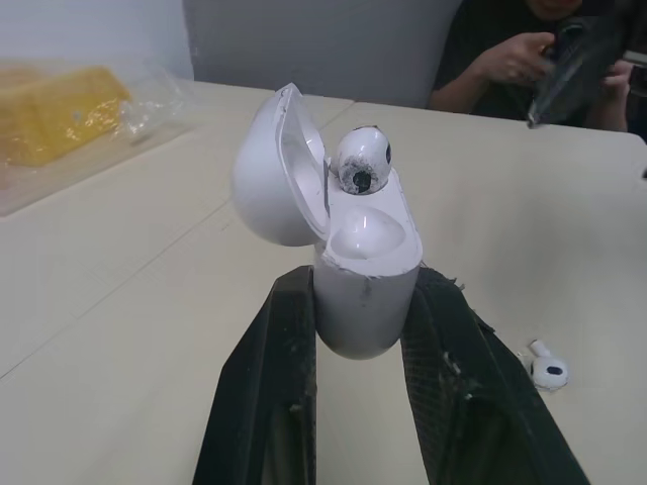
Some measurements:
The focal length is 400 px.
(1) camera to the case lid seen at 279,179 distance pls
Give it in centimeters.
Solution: I'd estimate 6.8 cm.
